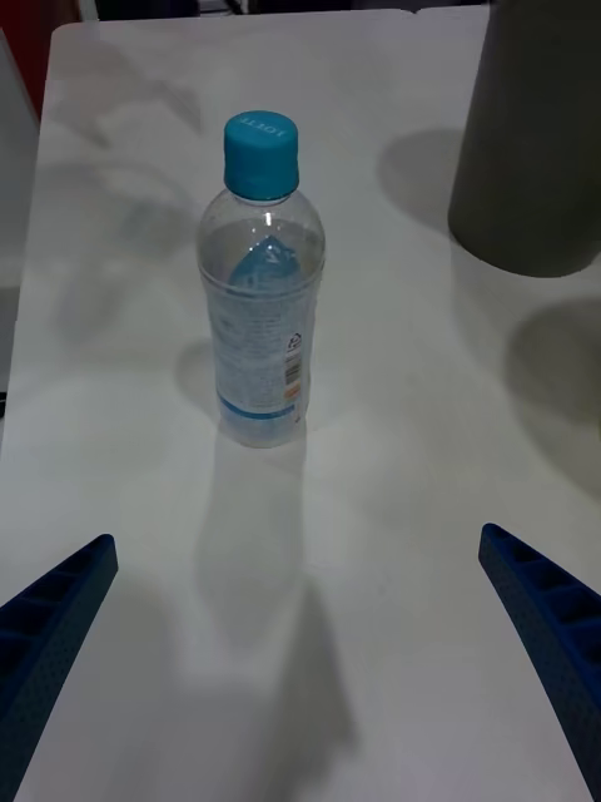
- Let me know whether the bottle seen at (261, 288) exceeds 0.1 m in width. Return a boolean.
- false
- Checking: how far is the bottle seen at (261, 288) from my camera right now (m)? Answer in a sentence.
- Along the camera's viewing axis, the bottle seen at (261, 288) is 0.231 m out.
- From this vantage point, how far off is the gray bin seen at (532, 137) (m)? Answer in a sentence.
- The camera sees the gray bin seen at (532, 137) at a depth of 0.375 m.
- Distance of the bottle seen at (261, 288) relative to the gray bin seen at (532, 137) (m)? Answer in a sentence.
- As the crow flies, the gray bin seen at (532, 137) to the bottle seen at (261, 288) is 0.289 m.
